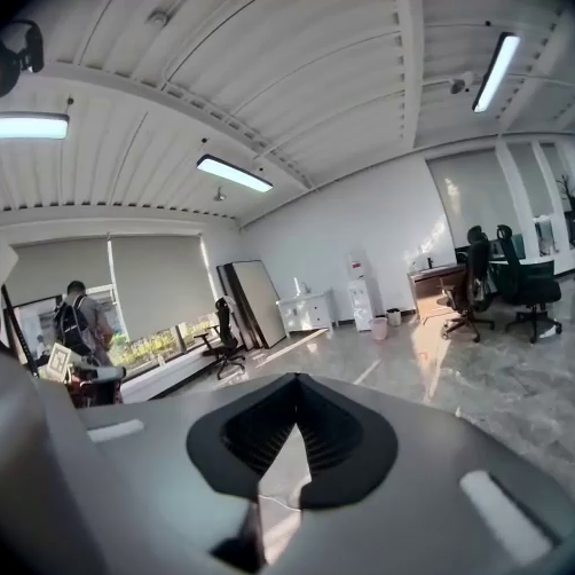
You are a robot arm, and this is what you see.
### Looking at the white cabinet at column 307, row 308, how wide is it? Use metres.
0.681 m

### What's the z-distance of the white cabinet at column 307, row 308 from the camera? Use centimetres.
327.7 cm

